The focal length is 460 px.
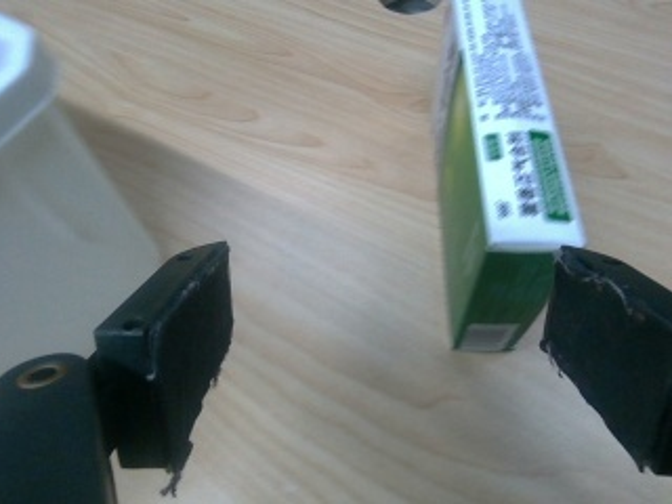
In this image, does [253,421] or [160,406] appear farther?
[253,421]

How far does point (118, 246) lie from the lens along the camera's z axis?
0.651 ft

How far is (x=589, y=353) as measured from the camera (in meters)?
0.085

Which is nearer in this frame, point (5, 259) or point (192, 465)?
point (5, 259)

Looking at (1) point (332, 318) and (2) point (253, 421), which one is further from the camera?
(1) point (332, 318)

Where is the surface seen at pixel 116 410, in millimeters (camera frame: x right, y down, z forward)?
(-33, 24, 69)

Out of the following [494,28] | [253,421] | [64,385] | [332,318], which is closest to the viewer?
[64,385]

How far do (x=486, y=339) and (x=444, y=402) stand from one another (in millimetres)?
33

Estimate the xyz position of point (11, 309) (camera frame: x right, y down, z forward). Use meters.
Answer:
(-0.117, 0.021, 0.165)

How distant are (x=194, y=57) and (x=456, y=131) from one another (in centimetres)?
22.6

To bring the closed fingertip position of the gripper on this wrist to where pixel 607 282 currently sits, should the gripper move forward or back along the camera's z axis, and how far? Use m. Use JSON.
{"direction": "back", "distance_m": 0.032}

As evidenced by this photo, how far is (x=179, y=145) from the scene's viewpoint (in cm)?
28.5

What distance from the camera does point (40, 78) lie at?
0.433 feet

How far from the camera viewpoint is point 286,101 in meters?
0.298

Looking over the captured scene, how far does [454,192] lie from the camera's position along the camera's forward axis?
189 mm

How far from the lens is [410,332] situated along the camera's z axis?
0.703 feet

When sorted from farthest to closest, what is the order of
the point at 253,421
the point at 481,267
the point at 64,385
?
the point at 253,421, the point at 481,267, the point at 64,385

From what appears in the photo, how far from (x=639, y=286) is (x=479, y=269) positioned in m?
0.066

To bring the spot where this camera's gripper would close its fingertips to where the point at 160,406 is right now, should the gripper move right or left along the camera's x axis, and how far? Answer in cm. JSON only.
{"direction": "left", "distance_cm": 3.7}

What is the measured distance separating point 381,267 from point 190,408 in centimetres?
16.2

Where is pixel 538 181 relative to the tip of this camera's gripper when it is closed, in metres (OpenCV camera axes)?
(0.052, -0.030, 0.026)

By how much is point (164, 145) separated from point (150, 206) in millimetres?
47

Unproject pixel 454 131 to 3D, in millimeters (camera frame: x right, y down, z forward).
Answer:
(49, -50, 189)

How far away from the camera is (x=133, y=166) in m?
0.279

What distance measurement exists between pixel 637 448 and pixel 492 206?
3.07 inches

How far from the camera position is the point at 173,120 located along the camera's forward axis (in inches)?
11.66

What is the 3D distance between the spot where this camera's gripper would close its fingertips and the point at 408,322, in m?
0.110
